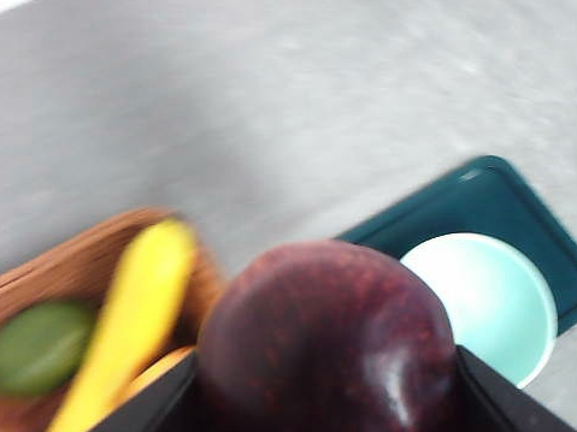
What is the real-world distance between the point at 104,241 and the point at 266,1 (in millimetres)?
304

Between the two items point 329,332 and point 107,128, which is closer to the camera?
point 329,332

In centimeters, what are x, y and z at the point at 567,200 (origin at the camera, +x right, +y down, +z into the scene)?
(25.3, -1.4, 48.1)

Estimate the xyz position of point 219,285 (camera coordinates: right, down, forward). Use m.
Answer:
(-0.048, 0.049, 0.389)

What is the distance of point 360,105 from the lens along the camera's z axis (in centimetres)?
51.7

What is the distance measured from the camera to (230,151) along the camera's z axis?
49.8 centimetres

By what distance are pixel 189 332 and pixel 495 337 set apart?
0.238m

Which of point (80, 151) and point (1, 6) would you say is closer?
point (80, 151)

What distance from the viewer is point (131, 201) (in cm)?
47.9

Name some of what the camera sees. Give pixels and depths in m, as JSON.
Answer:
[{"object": "plum", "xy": [329, 377], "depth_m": 0.089}, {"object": "green fruit", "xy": [35, 345], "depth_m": 0.375}]

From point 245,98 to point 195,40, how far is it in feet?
0.263

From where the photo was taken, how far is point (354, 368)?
0.089 metres

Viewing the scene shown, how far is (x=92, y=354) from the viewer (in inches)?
15.04

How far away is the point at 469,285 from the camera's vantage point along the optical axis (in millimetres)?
443

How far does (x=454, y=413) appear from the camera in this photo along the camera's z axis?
97mm

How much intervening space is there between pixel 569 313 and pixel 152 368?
32.8cm

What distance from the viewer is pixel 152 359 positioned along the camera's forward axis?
0.375 m

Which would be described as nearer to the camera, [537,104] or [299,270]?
[299,270]
